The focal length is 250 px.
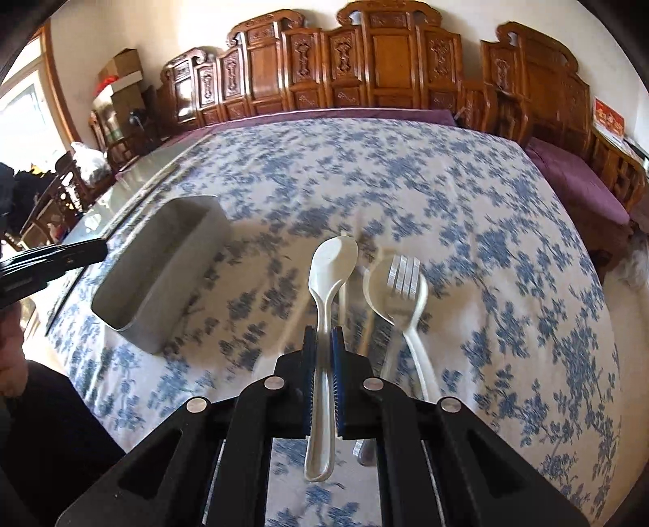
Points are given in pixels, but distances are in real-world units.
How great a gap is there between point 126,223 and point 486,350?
0.66 m

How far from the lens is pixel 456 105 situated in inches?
34.75

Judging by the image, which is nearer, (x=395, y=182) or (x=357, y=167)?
(x=395, y=182)

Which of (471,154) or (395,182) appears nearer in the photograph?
(395,182)

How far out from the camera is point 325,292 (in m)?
0.14

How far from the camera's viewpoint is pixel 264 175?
0.42 m

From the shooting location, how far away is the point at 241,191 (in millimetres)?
397

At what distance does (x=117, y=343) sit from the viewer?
23.2cm

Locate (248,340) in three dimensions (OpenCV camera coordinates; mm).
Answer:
(-69, 63, 221)

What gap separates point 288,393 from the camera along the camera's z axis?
7.8 cm

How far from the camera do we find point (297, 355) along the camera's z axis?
0.10 m

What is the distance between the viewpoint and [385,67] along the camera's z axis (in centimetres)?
88.7

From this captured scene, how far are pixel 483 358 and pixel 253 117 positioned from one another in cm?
151.9

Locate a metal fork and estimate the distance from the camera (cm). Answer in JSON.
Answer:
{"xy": [405, 274], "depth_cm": 21.7}

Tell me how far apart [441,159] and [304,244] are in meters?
0.32

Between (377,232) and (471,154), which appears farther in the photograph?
(471,154)

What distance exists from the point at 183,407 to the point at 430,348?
0.617ft

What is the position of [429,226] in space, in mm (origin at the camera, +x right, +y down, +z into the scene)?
(131, -59, 285)

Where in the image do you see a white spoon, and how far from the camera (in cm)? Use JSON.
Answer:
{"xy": [326, 284], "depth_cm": 13.9}
